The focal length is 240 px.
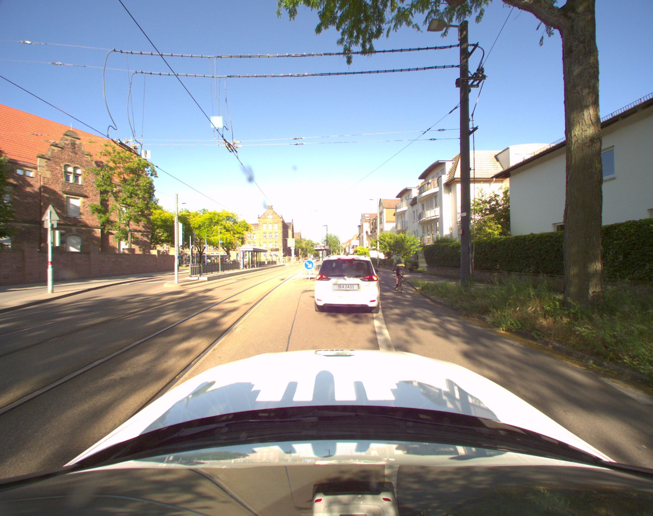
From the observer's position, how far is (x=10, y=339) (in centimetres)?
506

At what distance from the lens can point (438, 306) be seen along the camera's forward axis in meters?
7.78

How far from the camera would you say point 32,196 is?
92.2 feet

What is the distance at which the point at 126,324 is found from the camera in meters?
6.08

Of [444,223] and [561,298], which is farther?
[444,223]

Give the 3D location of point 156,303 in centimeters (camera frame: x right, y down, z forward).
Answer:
(-647, 170, 904)

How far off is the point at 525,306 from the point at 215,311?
798 centimetres

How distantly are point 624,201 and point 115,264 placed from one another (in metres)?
35.4

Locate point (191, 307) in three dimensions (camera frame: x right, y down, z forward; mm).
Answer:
(-4559, 1643, 7990)

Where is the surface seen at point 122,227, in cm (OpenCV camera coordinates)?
(-3024, -416, 3549)

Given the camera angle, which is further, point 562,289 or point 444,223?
point 444,223

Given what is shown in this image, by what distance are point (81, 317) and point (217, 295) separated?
4.18m

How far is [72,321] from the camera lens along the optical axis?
6.58m

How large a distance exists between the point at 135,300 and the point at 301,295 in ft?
21.9

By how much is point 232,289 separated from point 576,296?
12562mm

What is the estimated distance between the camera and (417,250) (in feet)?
93.0

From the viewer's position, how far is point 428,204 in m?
28.3

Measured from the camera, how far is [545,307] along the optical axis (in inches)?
187

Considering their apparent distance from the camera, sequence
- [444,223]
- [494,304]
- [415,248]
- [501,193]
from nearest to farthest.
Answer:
[494,304], [501,193], [444,223], [415,248]

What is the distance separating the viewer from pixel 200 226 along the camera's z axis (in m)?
56.5

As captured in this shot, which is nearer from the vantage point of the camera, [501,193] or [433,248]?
[433,248]

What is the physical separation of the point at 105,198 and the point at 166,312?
111 feet

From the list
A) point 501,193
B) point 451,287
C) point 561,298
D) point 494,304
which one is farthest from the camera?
point 501,193
